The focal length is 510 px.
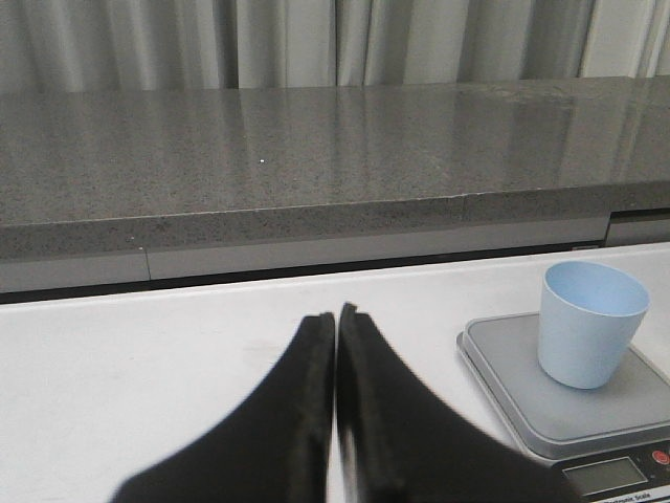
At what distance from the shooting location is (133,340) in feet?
1.698

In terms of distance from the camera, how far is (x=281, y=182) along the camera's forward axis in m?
0.637

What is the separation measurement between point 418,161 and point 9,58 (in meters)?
0.851

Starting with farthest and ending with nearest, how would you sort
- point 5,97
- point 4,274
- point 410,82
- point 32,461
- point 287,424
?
point 410,82 → point 5,97 → point 4,274 → point 32,461 → point 287,424

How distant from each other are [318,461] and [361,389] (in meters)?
0.014

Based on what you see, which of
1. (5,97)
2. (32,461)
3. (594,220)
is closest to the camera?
(32,461)

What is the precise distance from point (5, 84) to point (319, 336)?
117.1 centimetres

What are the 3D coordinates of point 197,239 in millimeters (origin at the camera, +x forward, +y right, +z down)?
(572, -154, 12)

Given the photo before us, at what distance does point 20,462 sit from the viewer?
15.46 inches

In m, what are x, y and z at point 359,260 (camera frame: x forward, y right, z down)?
(0.638, 0.029, 0.040)

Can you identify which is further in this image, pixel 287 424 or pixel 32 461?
pixel 32 461

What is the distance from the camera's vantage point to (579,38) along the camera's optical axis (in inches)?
47.38

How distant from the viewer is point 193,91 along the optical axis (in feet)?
3.552

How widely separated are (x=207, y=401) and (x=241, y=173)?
12.24 inches

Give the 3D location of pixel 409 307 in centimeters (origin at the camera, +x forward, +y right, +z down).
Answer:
(56.9, 8.2, 8.8)

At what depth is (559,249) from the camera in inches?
27.22

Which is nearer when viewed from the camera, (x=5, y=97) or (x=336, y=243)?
(x=336, y=243)

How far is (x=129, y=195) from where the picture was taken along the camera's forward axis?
0.599 metres

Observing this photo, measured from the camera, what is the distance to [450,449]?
0.066 metres

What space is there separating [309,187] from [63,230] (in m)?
0.271

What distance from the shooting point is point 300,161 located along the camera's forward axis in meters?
0.702

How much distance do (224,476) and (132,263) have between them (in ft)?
1.850
